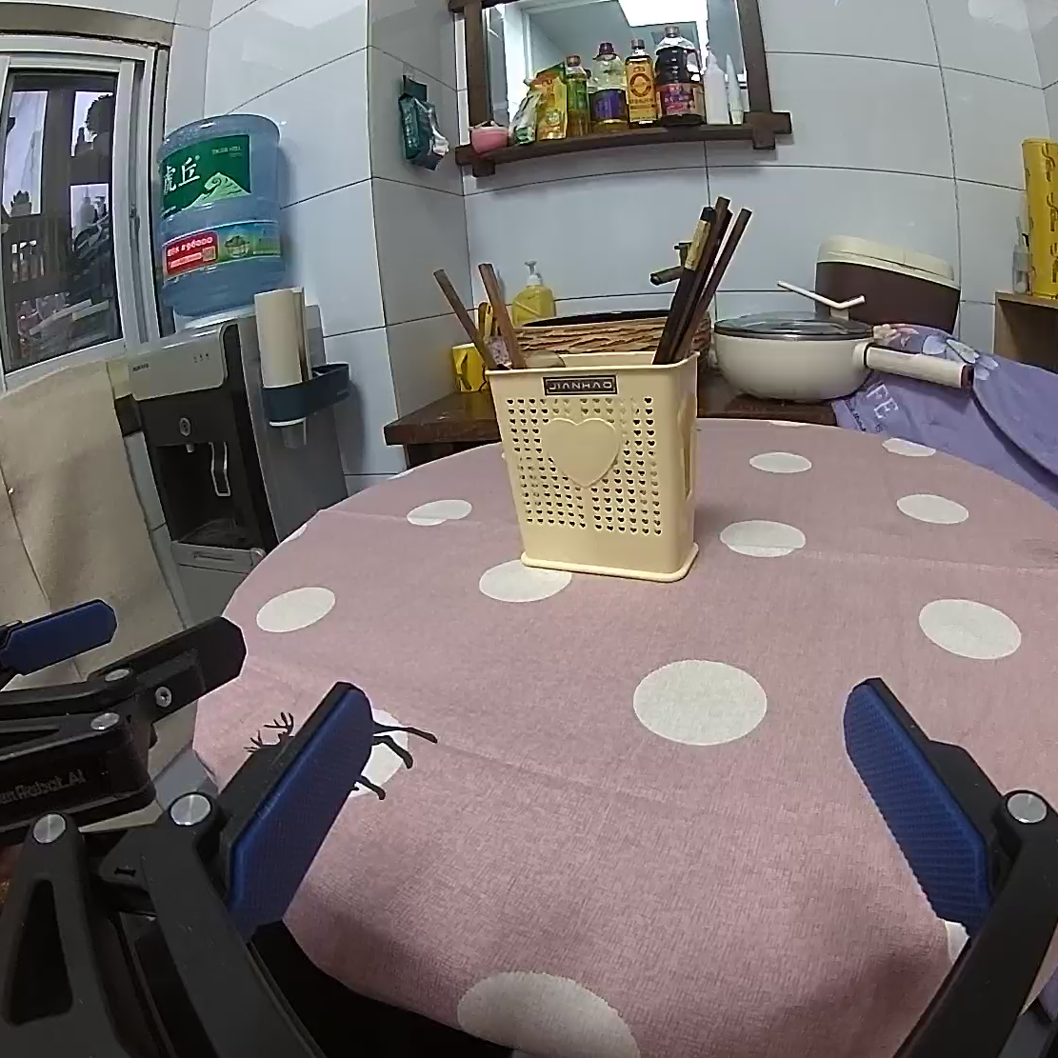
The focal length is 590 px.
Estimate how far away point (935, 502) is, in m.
0.509
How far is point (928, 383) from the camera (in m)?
0.796
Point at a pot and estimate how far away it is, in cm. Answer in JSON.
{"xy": [788, 358], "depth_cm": 87.0}
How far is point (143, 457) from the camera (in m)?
0.931
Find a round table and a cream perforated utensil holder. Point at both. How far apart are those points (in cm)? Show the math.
Round table: at (797, 807), depth ≈ 22.3 cm
Cream perforated utensil holder: at (598, 460), depth ≈ 40.6 cm
Offset in the image plane ≈ 18.7 cm
Depth offset = 40.6 − 22.3 = 18.3 cm
Total distance = √(offset in the image plane² + depth offset²) = √(18.7² + 18.3²) = 26.2 cm
